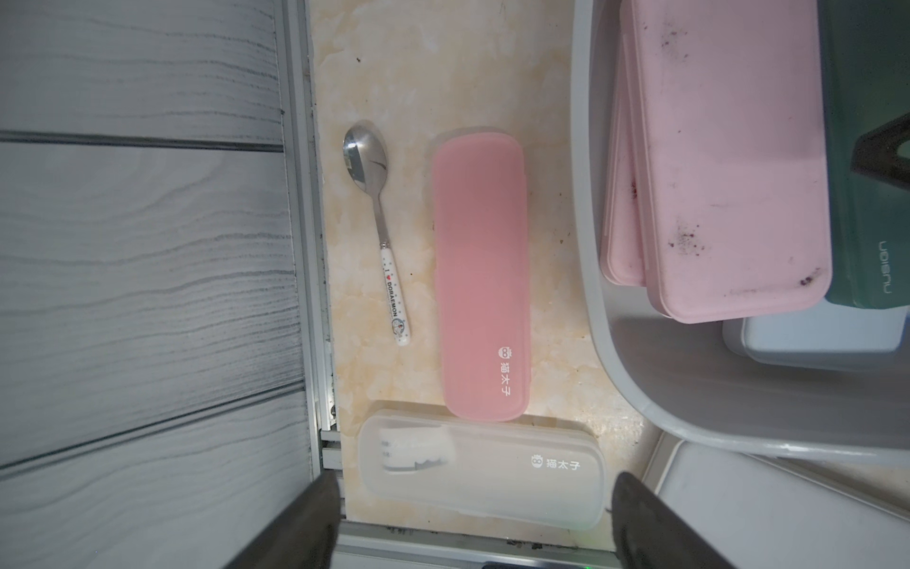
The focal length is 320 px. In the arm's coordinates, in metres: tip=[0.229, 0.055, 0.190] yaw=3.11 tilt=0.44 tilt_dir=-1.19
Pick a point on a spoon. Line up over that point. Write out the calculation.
Spoon: at (393, 287)
Going straight down, the gripper lands at: (500, 349)
Error right in the image ~ -0.095 m
Error up in the image ~ 0.046 m
Image right, in the arm's axes = (cos(yaw), sin(yaw)) = (cos(3.11), sin(3.11)) = (-1.000, 0.032)
Image up, in the arm's axes = (-sin(yaw), cos(yaw)) = (-0.032, -1.000)
Move = error right * image right + error up * image up = -0.095 * (-1.000, 0.032) + 0.046 * (-0.032, -1.000) = (0.094, -0.049) m
New position = tip + move = (0.229, 0.055) + (0.094, -0.049) = (0.323, 0.006) m
Length of the move = sqrt(0.094**2 + (-0.049)**2) = 0.106 m
Lined up before moving (within 0.02 m)? 0.106 >= 0.02, so no
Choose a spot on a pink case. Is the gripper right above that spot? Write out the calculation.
Pink case: at (480, 276)
Going straight down, the gripper lands at: (500, 349)
Error right in the image ~ -0.016 m
Error up in the image ~ 0.056 m
Image right, in the arm's axes = (cos(yaw), sin(yaw)) = (cos(3.11), sin(3.11)) = (-1.000, 0.032)
Image up, in the arm's axes = (-sin(yaw), cos(yaw)) = (-0.032, -1.000)
Move = error right * image right + error up * image up = -0.016 * (-1.000, 0.032) + 0.056 * (-0.032, -1.000) = (0.014, -0.057) m
New position = tip + move = (0.229, 0.055) + (0.014, -0.057) = (0.243, -0.002) m
Length of the move = sqrt(0.014**2 + (-0.057)**2) = 0.059 m
Lined up (within 0.02 m)? 0.059 >= 0.02, so no
